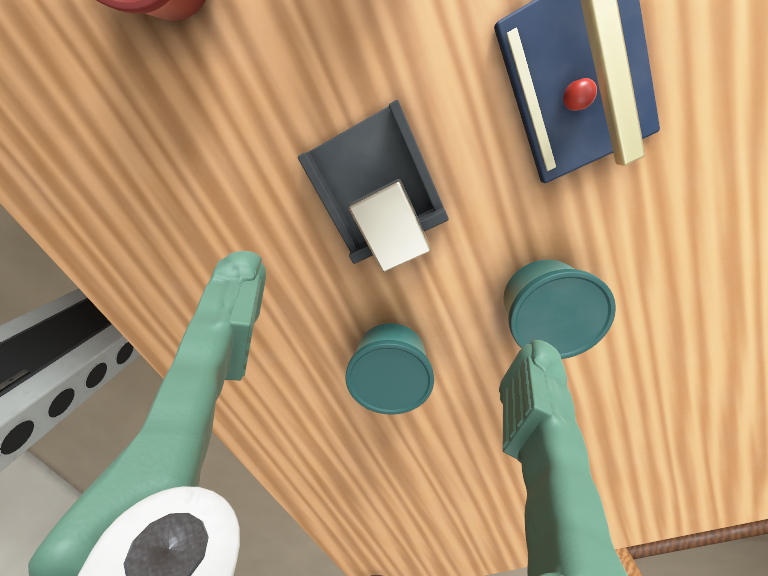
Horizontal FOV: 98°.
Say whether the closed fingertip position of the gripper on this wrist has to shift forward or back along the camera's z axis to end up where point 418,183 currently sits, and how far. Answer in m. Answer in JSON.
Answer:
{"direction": "forward", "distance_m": 0.215}

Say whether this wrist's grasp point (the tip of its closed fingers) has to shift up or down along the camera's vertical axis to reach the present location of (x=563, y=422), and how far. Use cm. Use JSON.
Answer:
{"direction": "down", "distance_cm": 2.4}

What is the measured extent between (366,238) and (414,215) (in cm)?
5.2

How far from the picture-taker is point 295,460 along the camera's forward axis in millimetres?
548

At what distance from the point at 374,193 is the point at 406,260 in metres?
0.07

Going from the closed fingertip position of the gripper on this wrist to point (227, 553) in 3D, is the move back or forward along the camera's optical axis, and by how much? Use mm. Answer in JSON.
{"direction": "back", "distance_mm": 88}

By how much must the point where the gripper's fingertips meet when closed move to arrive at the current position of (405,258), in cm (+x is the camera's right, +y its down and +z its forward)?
(1.9, -4.5, 20.2)

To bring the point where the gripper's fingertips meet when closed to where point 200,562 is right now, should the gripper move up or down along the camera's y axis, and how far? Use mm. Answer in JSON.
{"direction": "down", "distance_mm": 21}

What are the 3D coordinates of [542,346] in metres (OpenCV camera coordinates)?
(0.059, 0.022, 0.125)

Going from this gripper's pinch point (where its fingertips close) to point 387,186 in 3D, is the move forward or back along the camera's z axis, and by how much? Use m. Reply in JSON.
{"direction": "forward", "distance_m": 0.177}

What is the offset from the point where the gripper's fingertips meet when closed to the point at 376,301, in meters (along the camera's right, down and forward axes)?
(-0.012, 0.001, 0.284)

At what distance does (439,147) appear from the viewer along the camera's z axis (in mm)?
342

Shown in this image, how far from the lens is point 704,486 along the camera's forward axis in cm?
52.3

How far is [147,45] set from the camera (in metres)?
0.32

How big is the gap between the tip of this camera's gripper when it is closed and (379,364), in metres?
0.26

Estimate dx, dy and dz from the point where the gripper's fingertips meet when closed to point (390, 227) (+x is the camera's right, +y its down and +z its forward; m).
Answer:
(0.004, -0.074, 0.190)

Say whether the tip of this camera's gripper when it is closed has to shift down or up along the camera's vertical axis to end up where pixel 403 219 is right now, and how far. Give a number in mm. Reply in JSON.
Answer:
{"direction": "up", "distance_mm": 81}

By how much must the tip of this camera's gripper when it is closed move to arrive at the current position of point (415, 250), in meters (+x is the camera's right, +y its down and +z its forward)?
(0.028, -0.053, 0.198)

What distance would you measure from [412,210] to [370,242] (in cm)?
5.1

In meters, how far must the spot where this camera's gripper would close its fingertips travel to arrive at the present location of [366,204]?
0.20
